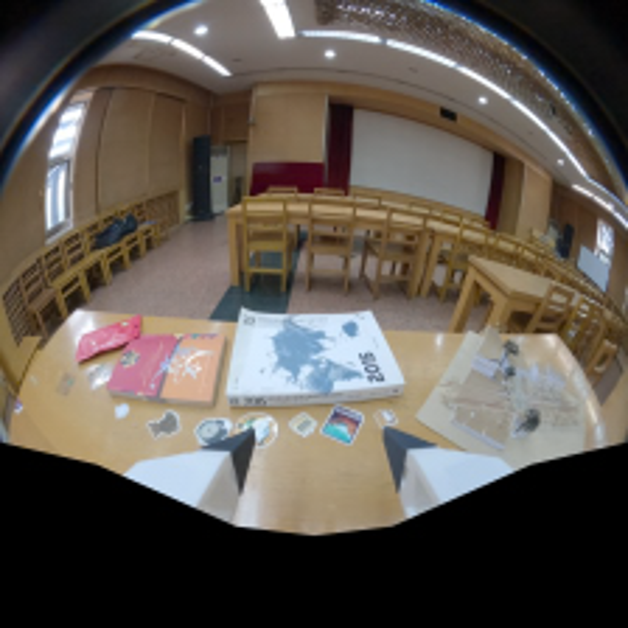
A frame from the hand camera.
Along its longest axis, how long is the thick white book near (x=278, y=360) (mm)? 287 mm
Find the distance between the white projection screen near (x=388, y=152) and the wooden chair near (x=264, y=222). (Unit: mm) 5169 mm
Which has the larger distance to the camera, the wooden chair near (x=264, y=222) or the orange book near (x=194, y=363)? the wooden chair
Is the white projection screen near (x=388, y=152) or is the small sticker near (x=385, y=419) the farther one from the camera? the white projection screen
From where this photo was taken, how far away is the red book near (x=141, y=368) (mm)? 367 mm
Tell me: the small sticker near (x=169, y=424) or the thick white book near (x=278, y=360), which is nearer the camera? the small sticker
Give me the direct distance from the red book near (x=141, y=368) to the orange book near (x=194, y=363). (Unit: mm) 114 mm
